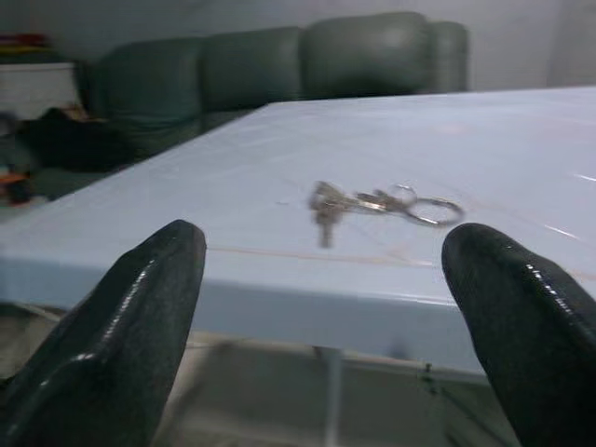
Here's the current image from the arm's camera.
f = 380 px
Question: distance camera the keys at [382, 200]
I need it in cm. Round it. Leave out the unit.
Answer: 29

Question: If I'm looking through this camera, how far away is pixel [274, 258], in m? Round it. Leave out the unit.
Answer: 0.23

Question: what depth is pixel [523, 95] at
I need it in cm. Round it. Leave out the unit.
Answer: 76

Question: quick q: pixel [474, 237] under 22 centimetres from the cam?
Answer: yes

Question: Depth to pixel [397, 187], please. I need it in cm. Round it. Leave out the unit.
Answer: 32

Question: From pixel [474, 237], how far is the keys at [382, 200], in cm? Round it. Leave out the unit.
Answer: 20

